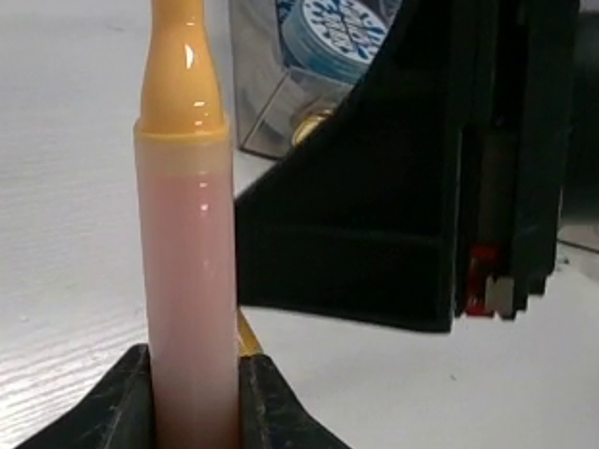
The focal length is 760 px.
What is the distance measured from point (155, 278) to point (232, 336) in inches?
0.64

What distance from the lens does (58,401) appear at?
0.30m

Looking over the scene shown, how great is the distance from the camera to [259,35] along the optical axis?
45.8cm

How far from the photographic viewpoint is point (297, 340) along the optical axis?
37.7 cm

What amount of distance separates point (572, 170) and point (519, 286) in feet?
0.10

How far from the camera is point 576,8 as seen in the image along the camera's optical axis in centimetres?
17.6

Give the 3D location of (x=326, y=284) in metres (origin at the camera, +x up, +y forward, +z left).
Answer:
(-0.017, 0.211, -0.007)

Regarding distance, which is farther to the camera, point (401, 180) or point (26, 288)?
point (26, 288)

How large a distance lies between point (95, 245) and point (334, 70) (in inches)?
6.41

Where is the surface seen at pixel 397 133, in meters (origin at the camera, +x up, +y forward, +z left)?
(0.022, 0.195, -0.024)

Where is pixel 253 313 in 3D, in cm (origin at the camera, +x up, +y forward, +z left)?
(-4.4, 37.4, 2.3)

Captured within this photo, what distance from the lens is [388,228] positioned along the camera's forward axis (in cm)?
20.2

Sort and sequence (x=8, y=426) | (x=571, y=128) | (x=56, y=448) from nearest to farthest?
(x=56, y=448)
(x=571, y=128)
(x=8, y=426)

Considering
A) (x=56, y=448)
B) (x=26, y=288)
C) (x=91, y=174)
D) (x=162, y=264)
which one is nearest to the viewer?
(x=56, y=448)

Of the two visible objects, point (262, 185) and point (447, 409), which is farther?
point (447, 409)

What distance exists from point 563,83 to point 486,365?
283mm

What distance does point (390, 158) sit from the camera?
198mm

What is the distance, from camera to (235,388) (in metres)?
0.12

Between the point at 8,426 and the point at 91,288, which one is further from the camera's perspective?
the point at 91,288

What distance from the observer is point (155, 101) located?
4.15 inches

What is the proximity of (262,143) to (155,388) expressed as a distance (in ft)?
1.08

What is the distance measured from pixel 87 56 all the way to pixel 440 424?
0.915 ft

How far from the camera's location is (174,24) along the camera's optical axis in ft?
0.34
